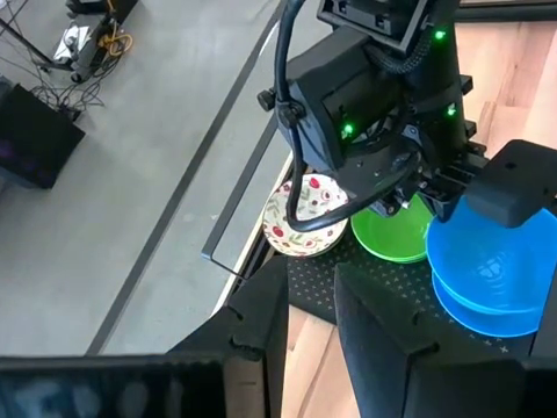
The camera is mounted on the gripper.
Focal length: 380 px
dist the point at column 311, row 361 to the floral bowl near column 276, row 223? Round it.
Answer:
Approximately 19 cm.
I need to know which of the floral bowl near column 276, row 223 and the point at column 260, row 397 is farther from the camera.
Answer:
The floral bowl near column 276, row 223 is more distant.
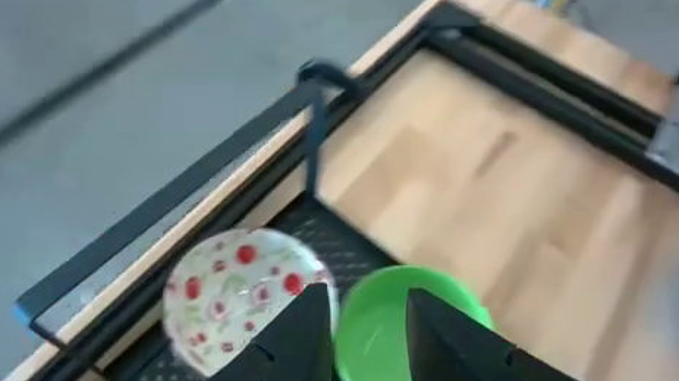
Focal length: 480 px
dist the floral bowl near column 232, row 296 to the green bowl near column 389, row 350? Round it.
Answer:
Approximately 13 cm.
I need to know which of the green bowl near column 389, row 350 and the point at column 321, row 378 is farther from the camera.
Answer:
The green bowl near column 389, row 350 is more distant.
